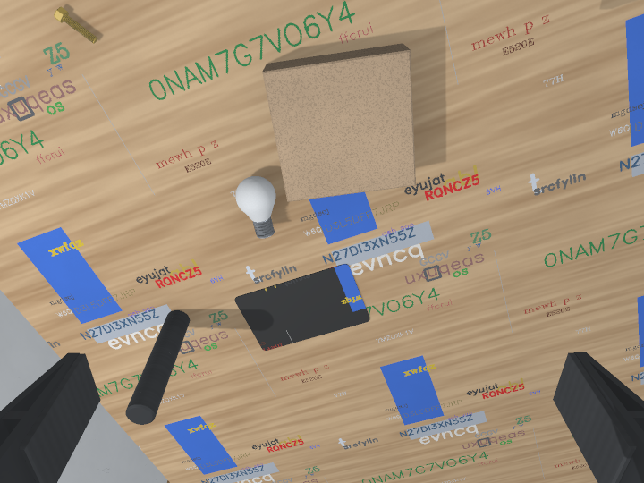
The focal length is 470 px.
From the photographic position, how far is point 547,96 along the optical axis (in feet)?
0.88

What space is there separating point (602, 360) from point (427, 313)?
0.493 ft

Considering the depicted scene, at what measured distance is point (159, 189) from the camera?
0.29 meters

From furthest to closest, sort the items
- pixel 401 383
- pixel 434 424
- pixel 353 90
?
pixel 434 424
pixel 401 383
pixel 353 90

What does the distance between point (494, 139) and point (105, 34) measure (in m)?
0.22

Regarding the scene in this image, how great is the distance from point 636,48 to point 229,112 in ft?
0.74

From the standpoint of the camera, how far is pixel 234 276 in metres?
0.33

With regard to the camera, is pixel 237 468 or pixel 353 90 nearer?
pixel 353 90

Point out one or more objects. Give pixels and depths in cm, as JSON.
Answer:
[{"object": "box", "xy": [343, 122], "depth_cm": 24.9}, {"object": "bulb", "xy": [258, 203], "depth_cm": 27.4}, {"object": "cylinder", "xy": [157, 369], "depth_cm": 29.1}, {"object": "card", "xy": [303, 308], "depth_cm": 34.1}, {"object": "bolt", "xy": [64, 17], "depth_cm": 24.1}]

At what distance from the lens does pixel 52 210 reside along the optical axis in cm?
30.1

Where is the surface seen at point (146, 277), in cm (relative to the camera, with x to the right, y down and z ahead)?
(-12.2, 2.5, 32.8)

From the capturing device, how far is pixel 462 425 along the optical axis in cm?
40.7

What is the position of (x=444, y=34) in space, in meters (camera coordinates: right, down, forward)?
(0.065, -0.110, 0.251)

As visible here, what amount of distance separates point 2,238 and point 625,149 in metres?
0.40

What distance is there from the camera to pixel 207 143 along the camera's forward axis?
280 mm

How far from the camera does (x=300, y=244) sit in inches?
12.41

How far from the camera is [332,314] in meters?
0.34

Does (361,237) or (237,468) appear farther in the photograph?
(237,468)
